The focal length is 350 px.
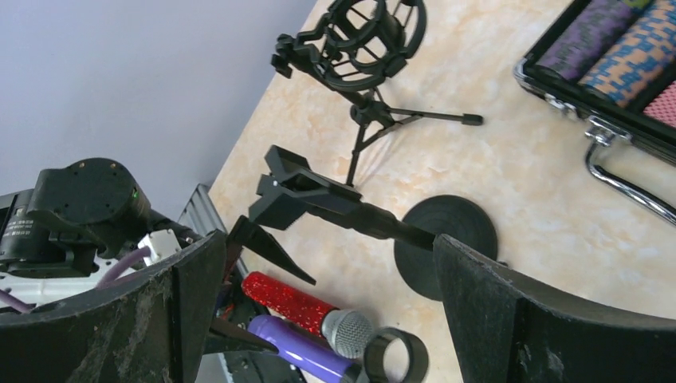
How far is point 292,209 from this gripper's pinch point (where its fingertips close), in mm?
65

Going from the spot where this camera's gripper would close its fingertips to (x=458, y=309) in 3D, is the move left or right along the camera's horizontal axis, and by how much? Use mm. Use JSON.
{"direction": "right", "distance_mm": 46}

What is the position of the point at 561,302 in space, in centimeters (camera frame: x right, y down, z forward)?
(5.0, 2.5, 7.7)

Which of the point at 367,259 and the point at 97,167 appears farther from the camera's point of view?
the point at 367,259

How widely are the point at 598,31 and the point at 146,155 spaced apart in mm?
762

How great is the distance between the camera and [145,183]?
29.19 inches

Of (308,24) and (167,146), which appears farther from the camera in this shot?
(167,146)

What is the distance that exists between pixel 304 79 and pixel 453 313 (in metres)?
0.576

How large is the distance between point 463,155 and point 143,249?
316 mm

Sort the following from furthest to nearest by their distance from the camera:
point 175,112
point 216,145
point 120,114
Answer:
point 216,145 → point 175,112 → point 120,114

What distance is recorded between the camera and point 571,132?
0.311 meters

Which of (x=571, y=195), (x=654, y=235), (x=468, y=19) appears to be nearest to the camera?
(x=654, y=235)

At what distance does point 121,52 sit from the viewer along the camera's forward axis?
1.983ft

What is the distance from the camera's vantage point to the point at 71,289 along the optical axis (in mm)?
348

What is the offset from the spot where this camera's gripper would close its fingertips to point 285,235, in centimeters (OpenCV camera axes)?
(-7.8, 4.5, 39.4)

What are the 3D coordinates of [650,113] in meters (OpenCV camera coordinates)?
(0.237, -0.061, 0.258)

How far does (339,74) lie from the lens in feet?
0.993

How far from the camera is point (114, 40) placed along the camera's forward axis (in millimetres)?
591

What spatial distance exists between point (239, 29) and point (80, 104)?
12.67 inches

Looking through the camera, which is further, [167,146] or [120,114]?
[167,146]

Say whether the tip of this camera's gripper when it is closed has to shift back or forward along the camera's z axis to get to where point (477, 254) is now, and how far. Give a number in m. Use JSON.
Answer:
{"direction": "back", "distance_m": 0.035}

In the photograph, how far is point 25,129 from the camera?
0.587 metres

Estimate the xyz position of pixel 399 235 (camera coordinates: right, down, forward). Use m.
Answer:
(0.052, 0.035, 0.292)

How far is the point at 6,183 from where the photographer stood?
0.611 m

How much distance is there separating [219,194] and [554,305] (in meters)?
0.718

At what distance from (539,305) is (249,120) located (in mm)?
780

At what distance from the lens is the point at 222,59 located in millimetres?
697
